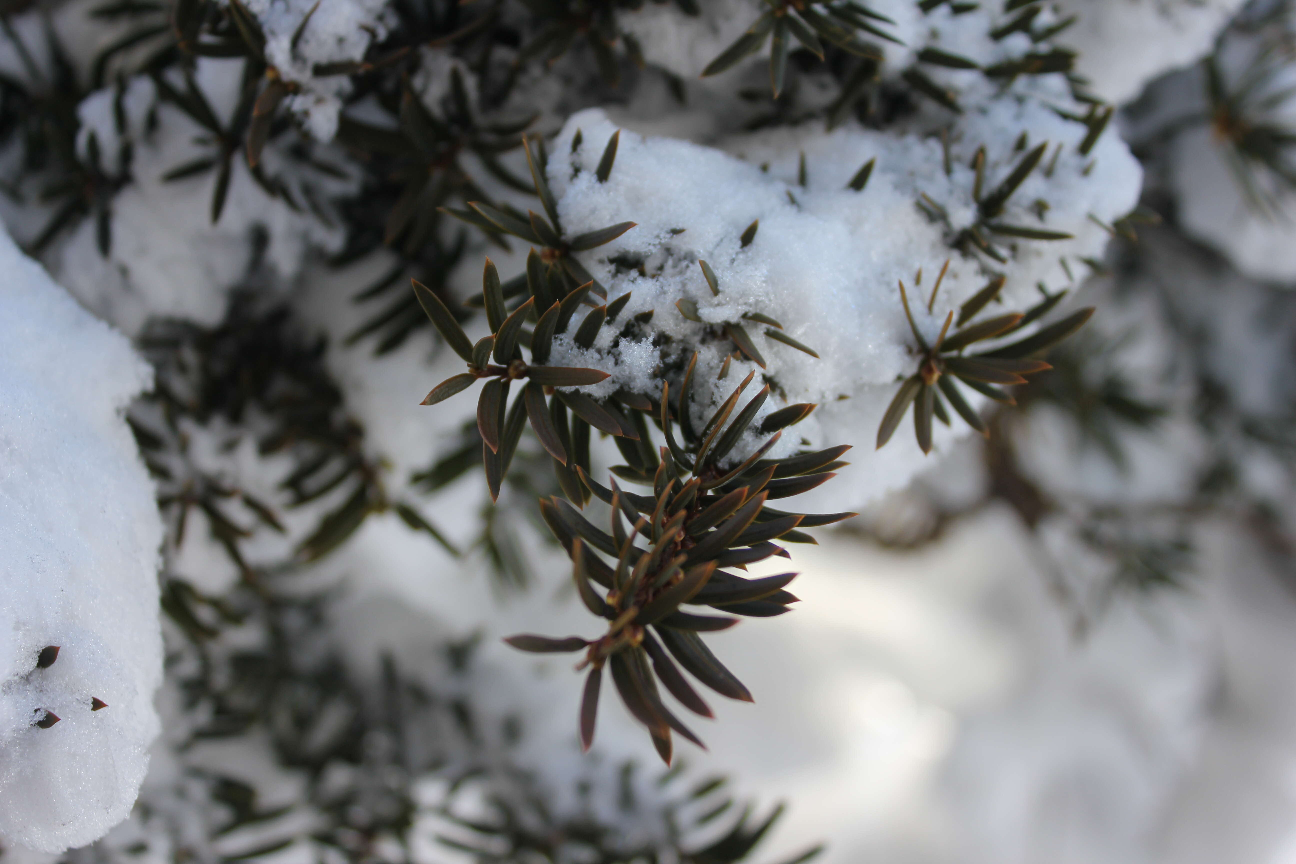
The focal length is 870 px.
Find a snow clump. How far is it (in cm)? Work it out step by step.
Pixel: (823, 259)
Edges: (559, 342), (1134, 202)
Size in pixels = sqrt((1134 - 559)**2 + (342 - 202)**2) = 592 px
Real size ~ 12.5 cm
Depth = focal length * real size / size in pixels = 870 * 12.5 / 592 = 18.4 cm
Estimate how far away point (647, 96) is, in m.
0.234
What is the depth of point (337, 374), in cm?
25.1
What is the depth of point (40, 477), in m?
0.163
